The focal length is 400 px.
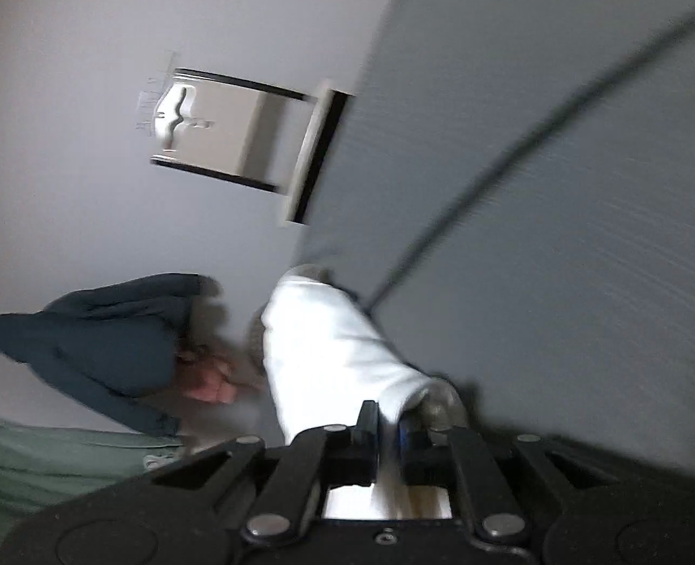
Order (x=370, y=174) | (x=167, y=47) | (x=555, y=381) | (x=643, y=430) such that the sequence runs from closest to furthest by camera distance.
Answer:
(x=643, y=430) → (x=555, y=381) → (x=370, y=174) → (x=167, y=47)

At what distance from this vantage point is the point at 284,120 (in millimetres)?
1339

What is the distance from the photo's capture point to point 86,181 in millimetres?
1283

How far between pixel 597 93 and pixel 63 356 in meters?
1.59

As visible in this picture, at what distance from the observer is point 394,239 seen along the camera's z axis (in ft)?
0.73

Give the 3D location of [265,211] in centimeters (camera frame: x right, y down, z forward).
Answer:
(-32.4, -27.7, 152.8)

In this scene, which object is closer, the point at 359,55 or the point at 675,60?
the point at 675,60

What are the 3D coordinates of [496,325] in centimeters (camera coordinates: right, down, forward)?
(5.1, 1.4, 13.1)

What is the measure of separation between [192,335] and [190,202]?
1.932 feet

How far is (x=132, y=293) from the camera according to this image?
1.38 meters

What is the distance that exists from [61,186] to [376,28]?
4.420 ft

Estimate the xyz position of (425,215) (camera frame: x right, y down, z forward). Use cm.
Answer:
(3.8, -3.4, 19.6)

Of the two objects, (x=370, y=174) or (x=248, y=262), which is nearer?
(x=370, y=174)

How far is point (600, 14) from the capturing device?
0.320ft

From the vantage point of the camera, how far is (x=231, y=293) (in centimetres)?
164.1

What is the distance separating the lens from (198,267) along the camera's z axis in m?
1.56

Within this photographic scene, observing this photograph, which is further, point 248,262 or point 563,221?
point 248,262

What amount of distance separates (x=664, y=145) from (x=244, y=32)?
4.851 feet

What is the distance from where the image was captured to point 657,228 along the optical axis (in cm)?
7.7

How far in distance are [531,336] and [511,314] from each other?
0.52 inches

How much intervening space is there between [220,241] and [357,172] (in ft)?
4.35

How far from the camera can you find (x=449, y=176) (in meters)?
0.18

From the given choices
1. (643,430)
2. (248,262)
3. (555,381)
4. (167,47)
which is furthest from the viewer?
(248,262)
